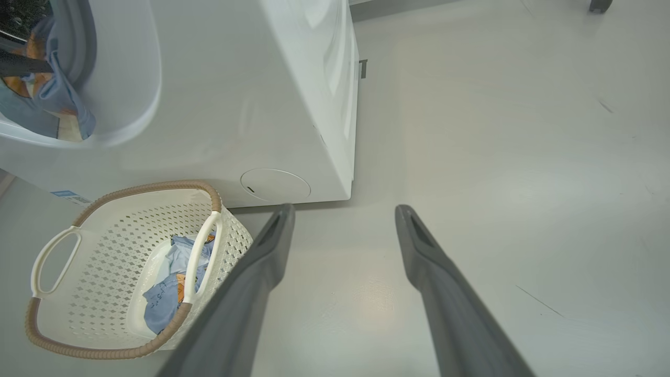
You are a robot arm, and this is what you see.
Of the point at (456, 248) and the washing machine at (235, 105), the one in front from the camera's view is the washing machine at (235, 105).
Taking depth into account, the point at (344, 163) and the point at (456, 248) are 20.4 centimetres apart.
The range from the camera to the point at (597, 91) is 44.4 centimetres.
